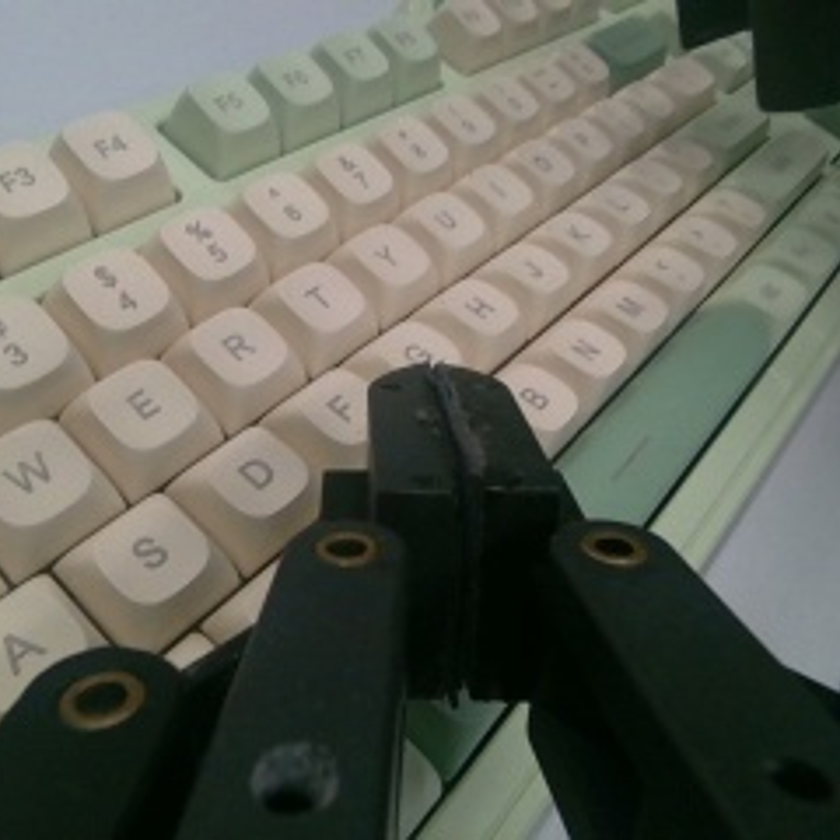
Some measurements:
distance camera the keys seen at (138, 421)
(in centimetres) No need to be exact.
That's 11cm.
